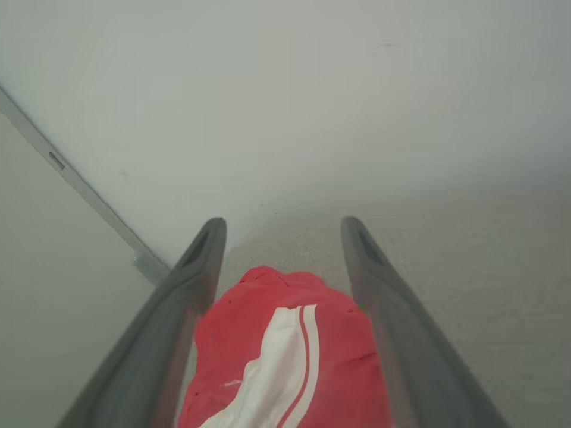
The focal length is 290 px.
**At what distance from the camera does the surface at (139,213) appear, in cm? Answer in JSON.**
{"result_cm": 66.8}

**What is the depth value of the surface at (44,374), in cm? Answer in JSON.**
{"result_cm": 49.4}

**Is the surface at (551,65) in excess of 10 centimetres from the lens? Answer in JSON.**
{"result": true}

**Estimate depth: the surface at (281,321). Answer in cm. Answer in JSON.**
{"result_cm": 22.4}

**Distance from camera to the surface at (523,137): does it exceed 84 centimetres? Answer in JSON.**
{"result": false}

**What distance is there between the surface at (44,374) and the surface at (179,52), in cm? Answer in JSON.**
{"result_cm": 57.4}

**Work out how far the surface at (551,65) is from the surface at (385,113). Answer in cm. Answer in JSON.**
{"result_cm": 21.6}

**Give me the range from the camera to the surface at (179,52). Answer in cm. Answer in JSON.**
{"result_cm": 40.9}

